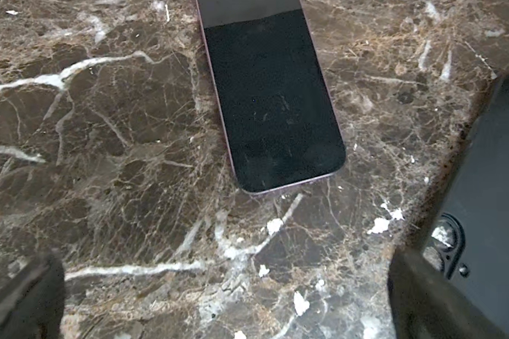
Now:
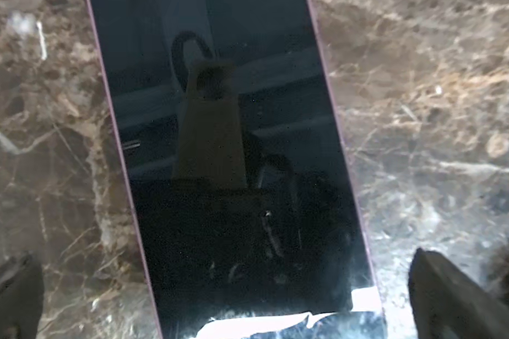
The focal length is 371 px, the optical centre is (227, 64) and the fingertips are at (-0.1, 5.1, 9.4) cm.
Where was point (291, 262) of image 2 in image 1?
[295, 113]
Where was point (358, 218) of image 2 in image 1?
[330, 100]
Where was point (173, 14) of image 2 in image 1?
[235, 0]
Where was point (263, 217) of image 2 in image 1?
[279, 92]
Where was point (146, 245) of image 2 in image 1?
[221, 103]
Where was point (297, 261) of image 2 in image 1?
[298, 113]
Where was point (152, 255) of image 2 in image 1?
[224, 108]
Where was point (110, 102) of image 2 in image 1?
[205, 39]
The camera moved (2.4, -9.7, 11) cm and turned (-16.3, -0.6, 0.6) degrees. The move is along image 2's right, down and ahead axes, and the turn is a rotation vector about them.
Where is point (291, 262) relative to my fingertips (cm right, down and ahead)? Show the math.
In image 1: (295, 113)
Lens distortion: small
Without the rotation = (295, 113) rotated by (16.3, 0.6, -0.6) degrees = (299, 6)
Disparity in y = 6 - 262 = -256 px
Pixels from centre = 6 - 64 = -58 px
Depth = (focal length × move down - pixels from centre × move ahead) / disparity = (371 × (-9.7) - (-58) × 11) / (-256) = (-3598.7 - (-638)) / (-256) = -2960.7 / (-256) = 11.6 cm
Right of the camera ≈ 2.0 cm
Down from the camera ≈ 5.8 cm
From the fingertips = (right, down, depth) - fingertips = (2.0, 5.8, 11.6) - (-0.1, 5.1, 9.4) = (2.1, 0.7, 2.2) cm
Between the fingers? no
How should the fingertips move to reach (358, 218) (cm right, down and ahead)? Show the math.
In image 1: (330, 100)
Lens distortion: small
Without the rotation = (330, 100) rotated by (16.3, 0.6, -0.6) degrees = (335, -8)
Disparity in y = -8 - 218 = -226 px
Pixels from centre = -8 - 64 = -72 px
Depth = (focal length × move down - pixels from centre × move ahead) / disparity = (371 × (-9.7) - (-72) × 11) / (-226) = (-3598.7 - (-792)) / (-226) = -2806.7 / (-226) = 12.4 cm
Right of the camera ≈ 4.4 cm
Down from the camera ≈ 4.8 cm
From the fingertips = (right, down, depth) - fingertips = (4.4, 4.8, 12.4) - (-0.1, 5.1, 9.4) = (4.5, -0.3, 3.0) cm
Between the fingers? no
